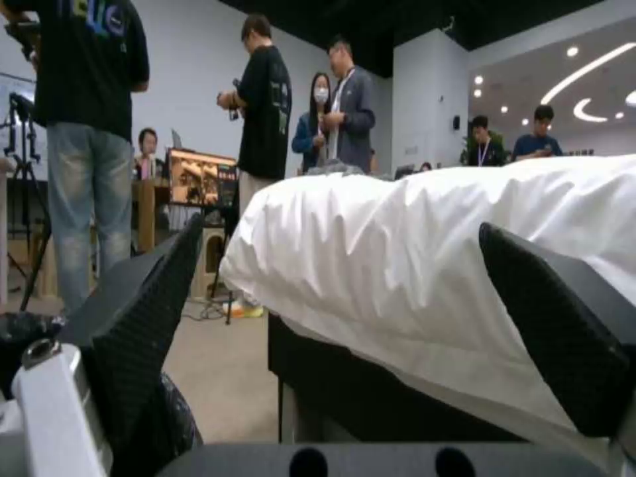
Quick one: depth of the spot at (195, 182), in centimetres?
232.1 centimetres.
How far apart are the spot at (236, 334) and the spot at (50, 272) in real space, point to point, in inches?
57.7 inches.
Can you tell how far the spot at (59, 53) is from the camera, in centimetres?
131.8 centimetres.
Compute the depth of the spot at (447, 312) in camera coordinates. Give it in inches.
14.3 inches.
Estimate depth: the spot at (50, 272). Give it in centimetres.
214.5 centimetres.
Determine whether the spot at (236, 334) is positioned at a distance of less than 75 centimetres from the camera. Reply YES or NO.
NO.
